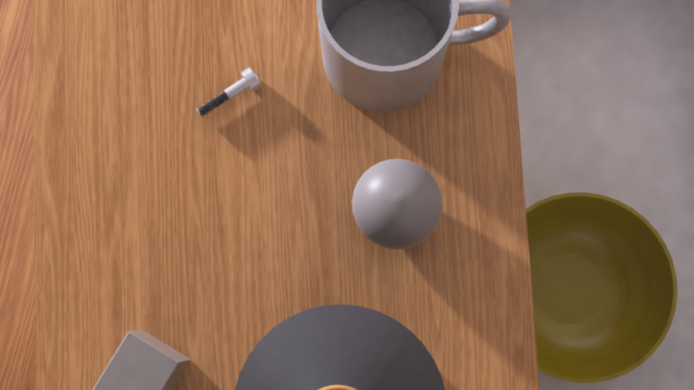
In this image, the depth of the ball seen at 396,203 is roughly 58.8 cm.
The depth of the mug seen at 396,45 is 65.5 cm.
Looking through the camera, the point at 663,381 is about 78.9 cm away.
The straight-line distance between the bolt seen at 232,91 and the bowl seen at 596,286 is 34.6 cm.
The actual distance between the mug seen at 396,45 and the ball seen at 396,203 is close to 12.5 cm.
Of the point at 359,326 and the point at 400,61, the shallower in depth is the point at 359,326.
